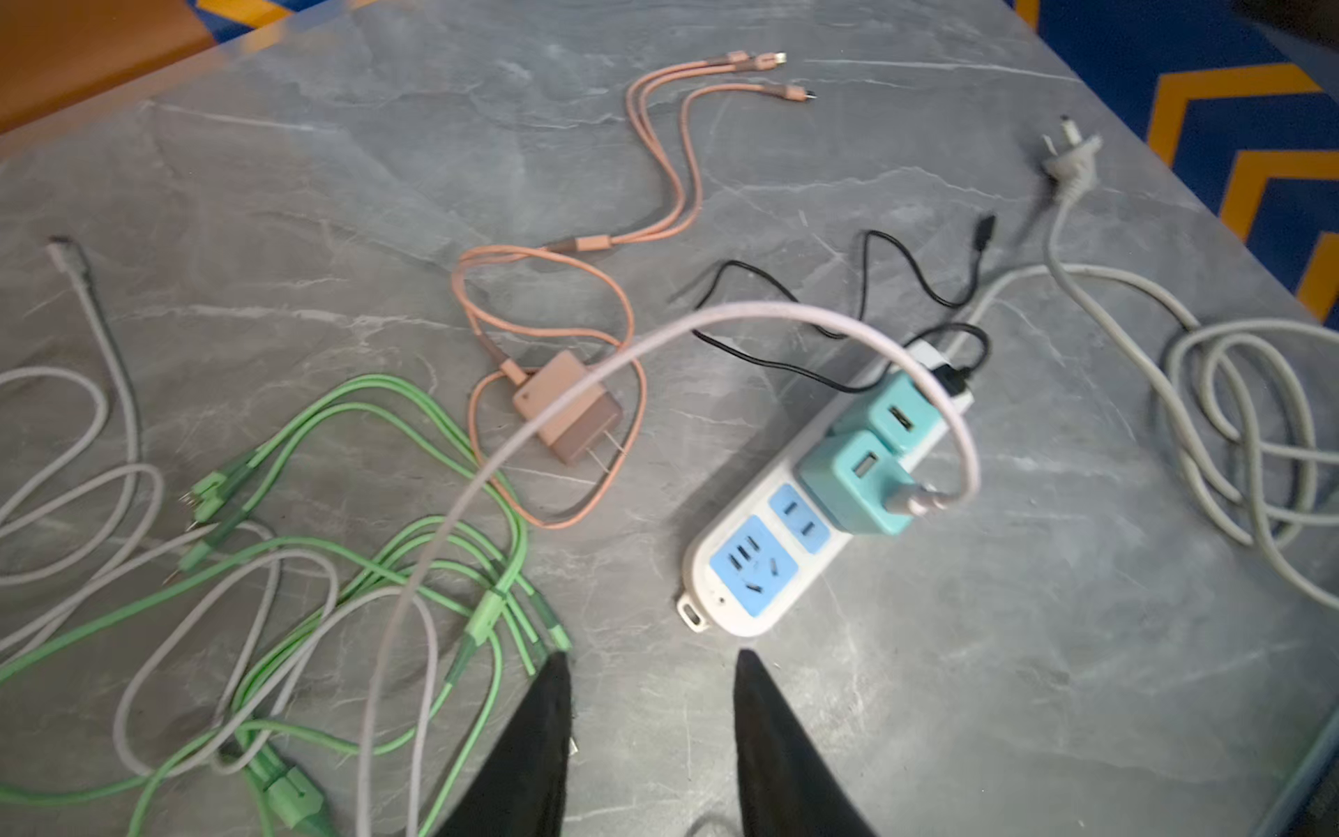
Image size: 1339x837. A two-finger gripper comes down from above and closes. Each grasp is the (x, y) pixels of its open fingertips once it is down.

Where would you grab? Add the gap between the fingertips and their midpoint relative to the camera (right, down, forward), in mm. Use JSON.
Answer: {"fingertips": [[793, 374], [881, 313]], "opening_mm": 54, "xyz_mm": [84, -29, 216]}

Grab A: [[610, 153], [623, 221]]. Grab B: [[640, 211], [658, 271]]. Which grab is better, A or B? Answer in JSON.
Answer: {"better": "B", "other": "misses"}

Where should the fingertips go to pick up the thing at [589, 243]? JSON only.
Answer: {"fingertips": [[605, 229], [615, 272]]}

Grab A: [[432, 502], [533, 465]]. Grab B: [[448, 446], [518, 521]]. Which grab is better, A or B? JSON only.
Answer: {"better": "B", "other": "finger_hits_object"}

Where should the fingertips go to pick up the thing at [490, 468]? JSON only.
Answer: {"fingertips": [[464, 460], [504, 504]]}

